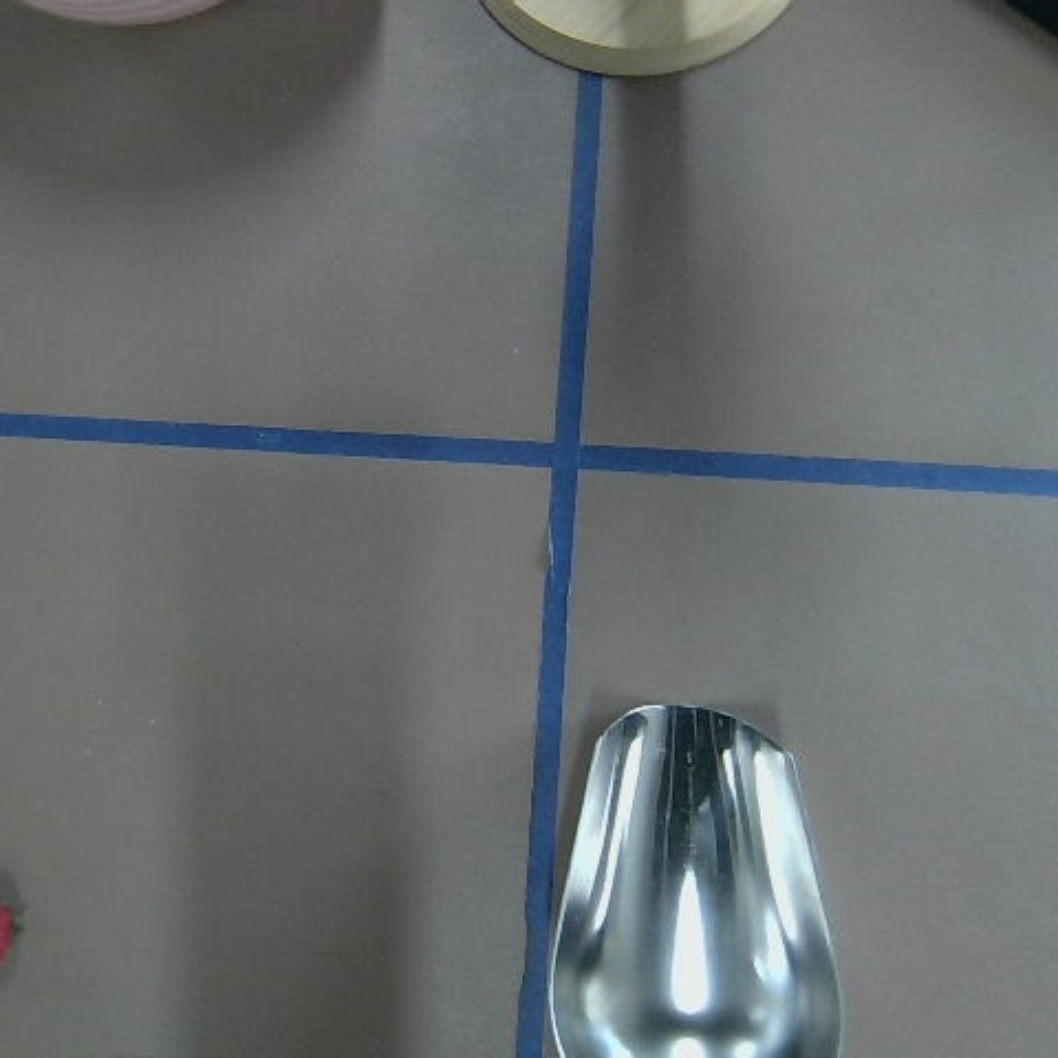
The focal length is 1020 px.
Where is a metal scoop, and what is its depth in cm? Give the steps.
Pixel: (695, 953)
Edges: (567, 881), (816, 881)
Size in pixels = 816 − 567 = 249 px
True size ≈ 8.8 cm
Distance from the camera = focal length × true size ÷ size in pixels = 1020 × 8.8 ÷ 249 = 36.0 cm
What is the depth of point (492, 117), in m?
0.42
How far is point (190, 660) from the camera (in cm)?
41.1
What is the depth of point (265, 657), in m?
0.41
